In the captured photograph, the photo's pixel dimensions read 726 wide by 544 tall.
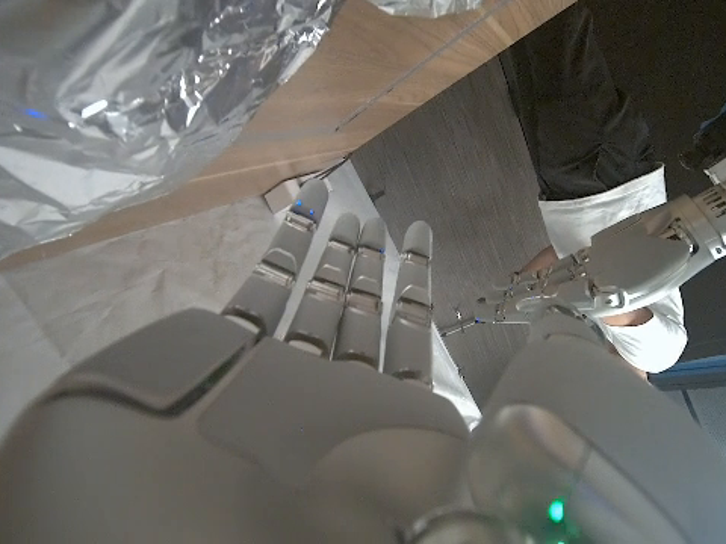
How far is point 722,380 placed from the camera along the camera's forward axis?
144.8cm

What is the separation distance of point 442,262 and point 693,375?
134.9 cm

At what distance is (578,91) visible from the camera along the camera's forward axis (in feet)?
2.659

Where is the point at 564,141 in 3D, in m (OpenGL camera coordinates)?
(0.528, 0.314, -0.856)

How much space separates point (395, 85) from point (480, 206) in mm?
1407

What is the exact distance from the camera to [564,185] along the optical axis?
91.2 cm

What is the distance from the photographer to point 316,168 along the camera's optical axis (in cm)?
74.4

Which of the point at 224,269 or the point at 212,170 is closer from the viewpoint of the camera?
the point at 212,170

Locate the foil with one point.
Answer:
(91, 105)

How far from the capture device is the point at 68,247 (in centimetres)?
44.2

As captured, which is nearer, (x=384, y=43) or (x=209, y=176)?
(x=384, y=43)

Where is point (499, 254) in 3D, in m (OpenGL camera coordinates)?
(0.747, 0.086, -1.783)

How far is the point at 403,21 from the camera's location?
0.300 meters

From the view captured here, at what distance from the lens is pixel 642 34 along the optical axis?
3.753 feet

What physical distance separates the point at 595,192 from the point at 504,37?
0.575 meters

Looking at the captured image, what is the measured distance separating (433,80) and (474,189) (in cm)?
129.7

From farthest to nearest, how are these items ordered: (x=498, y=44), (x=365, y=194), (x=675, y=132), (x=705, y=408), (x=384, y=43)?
1. (x=705, y=408)
2. (x=675, y=132)
3. (x=365, y=194)
4. (x=498, y=44)
5. (x=384, y=43)

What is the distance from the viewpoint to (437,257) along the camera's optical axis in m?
1.909
